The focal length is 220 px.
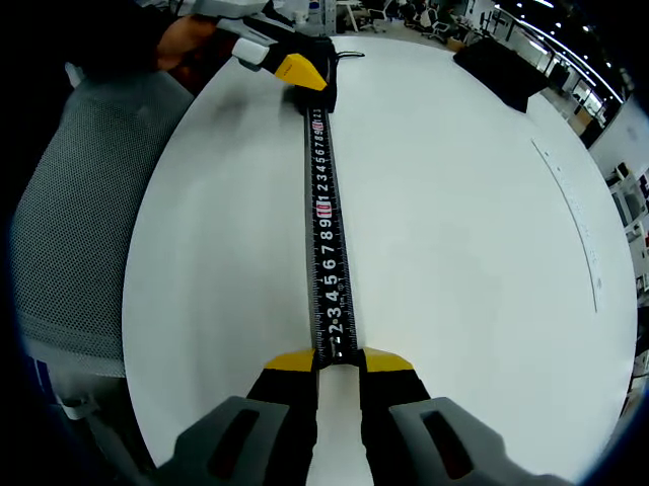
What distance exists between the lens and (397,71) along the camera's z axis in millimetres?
258

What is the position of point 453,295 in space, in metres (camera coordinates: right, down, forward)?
(0.088, 0.034, 0.136)

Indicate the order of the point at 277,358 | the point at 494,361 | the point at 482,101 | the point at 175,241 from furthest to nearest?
the point at 482,101, the point at 175,241, the point at 494,361, the point at 277,358

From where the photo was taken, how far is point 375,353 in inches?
3.80

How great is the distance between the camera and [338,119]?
0.200m

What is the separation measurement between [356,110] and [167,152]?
24.8 cm

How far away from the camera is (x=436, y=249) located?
0.486 ft

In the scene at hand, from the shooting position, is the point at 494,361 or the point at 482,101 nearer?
the point at 494,361

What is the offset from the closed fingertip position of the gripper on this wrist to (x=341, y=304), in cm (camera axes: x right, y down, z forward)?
(0.1, -2.8, 0.1)

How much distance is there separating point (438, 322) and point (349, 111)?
8.87 inches

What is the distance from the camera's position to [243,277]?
5.64 inches

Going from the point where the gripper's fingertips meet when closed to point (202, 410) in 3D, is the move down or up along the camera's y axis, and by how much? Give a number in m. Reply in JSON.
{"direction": "down", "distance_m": 0.062}

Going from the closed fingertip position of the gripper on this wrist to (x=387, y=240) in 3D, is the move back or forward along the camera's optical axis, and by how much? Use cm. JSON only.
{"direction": "forward", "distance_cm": 2.6}

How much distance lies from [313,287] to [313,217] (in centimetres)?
4.9

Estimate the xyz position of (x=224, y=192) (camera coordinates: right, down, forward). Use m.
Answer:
(-0.096, -0.050, 0.170)

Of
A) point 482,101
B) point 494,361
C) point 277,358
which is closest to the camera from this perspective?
point 277,358

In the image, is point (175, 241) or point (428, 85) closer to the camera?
point (175, 241)

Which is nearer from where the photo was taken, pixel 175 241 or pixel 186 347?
pixel 186 347

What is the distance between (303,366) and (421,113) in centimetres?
27.7

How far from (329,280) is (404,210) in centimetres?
8.2

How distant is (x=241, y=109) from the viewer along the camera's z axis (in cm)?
22.0

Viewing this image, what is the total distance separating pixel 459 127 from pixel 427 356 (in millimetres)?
258

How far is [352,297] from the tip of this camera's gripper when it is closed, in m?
0.034

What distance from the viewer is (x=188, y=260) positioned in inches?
5.85

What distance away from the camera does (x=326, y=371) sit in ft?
0.390

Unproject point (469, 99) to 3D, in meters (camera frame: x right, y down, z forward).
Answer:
(0.226, -0.247, 0.237)

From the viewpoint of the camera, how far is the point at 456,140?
0.633 feet
